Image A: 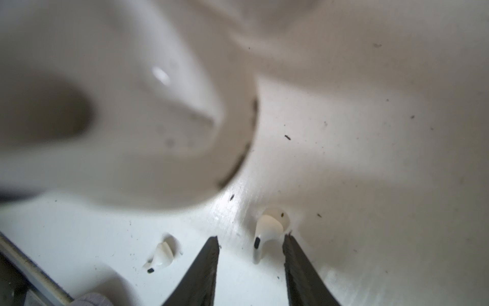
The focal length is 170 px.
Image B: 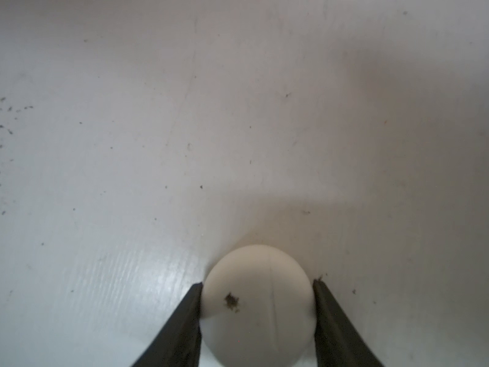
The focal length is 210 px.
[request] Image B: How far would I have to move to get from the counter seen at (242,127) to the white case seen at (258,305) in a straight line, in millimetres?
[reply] 74 mm
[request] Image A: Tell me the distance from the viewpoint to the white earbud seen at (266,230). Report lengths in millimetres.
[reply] 105 mm
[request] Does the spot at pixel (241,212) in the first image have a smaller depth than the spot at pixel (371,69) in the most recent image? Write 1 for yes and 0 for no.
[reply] 0
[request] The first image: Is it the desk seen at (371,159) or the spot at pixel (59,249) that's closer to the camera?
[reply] the desk seen at (371,159)
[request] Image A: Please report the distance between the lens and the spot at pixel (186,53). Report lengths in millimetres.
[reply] 125 mm
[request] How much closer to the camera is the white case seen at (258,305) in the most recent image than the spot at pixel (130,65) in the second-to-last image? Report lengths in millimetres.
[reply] 56 mm
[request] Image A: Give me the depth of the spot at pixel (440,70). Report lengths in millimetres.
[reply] 91 mm
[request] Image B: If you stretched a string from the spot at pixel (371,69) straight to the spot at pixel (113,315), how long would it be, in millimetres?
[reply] 170 mm
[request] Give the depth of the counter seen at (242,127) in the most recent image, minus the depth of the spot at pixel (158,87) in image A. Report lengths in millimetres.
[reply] -31 mm
